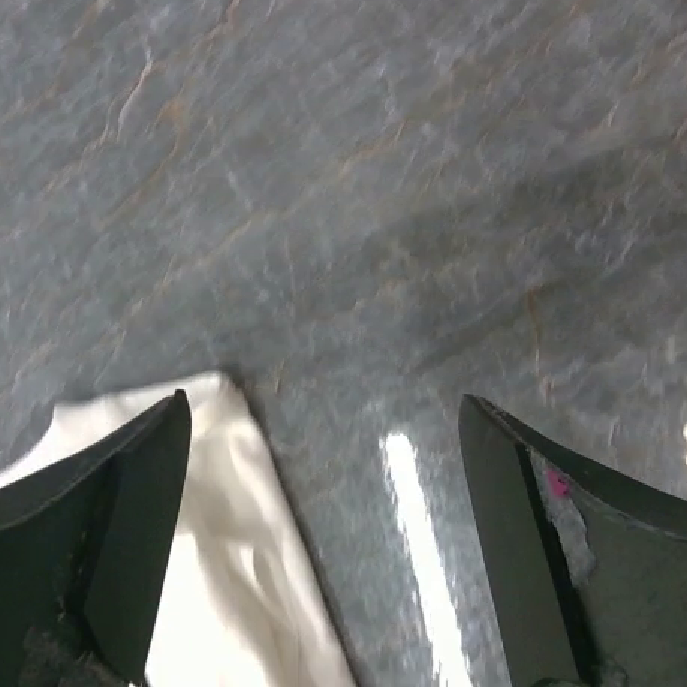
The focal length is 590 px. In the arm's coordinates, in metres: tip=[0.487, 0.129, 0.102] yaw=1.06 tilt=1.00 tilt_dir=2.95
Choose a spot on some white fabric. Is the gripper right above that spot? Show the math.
White fabric: pixel (243, 620)
Going straight down, the gripper lands at: (421, 394)
Error right in the picture ≈ -0.062 m
Error up in the picture ≈ -0.085 m
Picture right, in the arm's axes = (cos(yaw), sin(yaw)) = (cos(1.06), sin(1.06)) = (0.489, 0.872)
Picture up, in the arm's axes = (-sin(yaw), cos(yaw)) = (-0.872, 0.489)
Move = error right × picture right + error up × picture up = -0.062 × (0.489, 0.872) + (-0.085) × (-0.872, 0.489) = (0.044, -0.096) m
Target = tip + move = (0.487, 0.129) + (0.044, -0.096) = (0.531, 0.033) m
Length of the move = √(0.044² + (-0.096)²) = 0.106 m
Lined up (within 0.02 m)? 0.106 ≥ 0.02, so no
